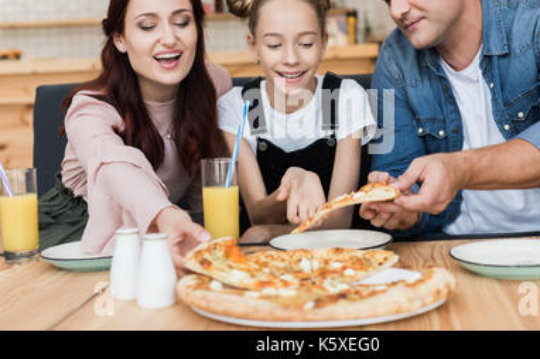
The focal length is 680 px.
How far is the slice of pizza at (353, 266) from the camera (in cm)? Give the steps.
Endpoints: (309, 260), (397, 262)
True size ≈ 13.2 cm
Size in pixels = sqrt((397 - 309)^2 + (262 - 260)^2) = 88 px
Depth = focal length * true size / size in pixels = 680 * 13.2 / 88 = 102.0 cm
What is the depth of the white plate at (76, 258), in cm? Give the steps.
Endpoints: (40, 256), (112, 256)
True size ≈ 12.5 cm
Size in pixels = 112 - 40 = 72 px
Depth = focal length * true size / size in pixels = 680 * 12.5 / 72 = 118.1 cm
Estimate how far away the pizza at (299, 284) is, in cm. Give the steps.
Endpoints: (179, 279), (449, 297)
True size ≈ 35.8 cm
Size in pixels = sqrt((449 - 179)^2 + (297 - 279)^2) = 271 px
Depth = focal length * true size / size in pixels = 680 * 35.8 / 271 = 89.8 cm
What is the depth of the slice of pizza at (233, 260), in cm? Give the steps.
Endpoints: (194, 248), (296, 285)
True size ≈ 15.5 cm
Size in pixels = sqrt((296 - 194)^2 + (285 - 248)^2) = 109 px
Depth = focal length * true size / size in pixels = 680 * 15.5 / 109 = 96.7 cm
